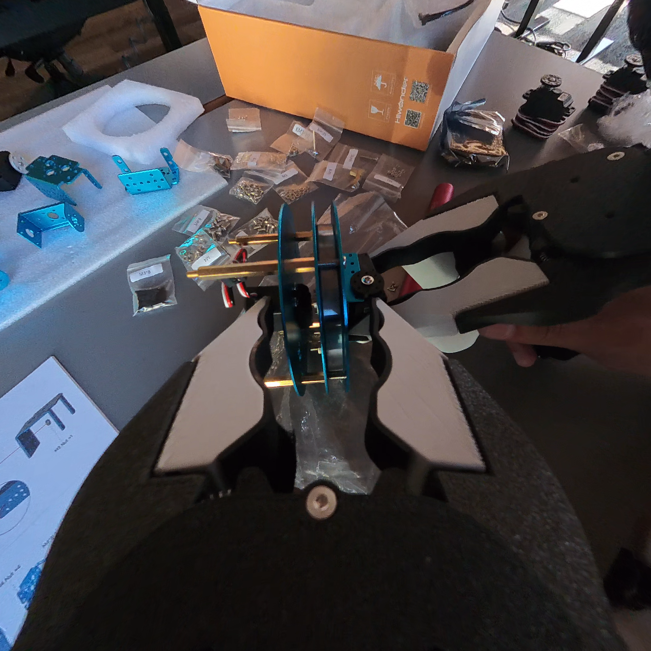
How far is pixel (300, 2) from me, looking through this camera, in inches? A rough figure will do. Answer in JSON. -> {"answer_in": 16}
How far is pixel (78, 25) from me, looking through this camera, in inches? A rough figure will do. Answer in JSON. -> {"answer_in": 46}
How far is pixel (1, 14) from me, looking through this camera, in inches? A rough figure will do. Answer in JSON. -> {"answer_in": 26}
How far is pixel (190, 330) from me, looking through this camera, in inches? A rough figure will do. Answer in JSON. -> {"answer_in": 9}
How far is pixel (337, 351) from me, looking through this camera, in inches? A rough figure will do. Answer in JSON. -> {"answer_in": 5}
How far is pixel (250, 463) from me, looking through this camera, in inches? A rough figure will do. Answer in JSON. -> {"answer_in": 3}
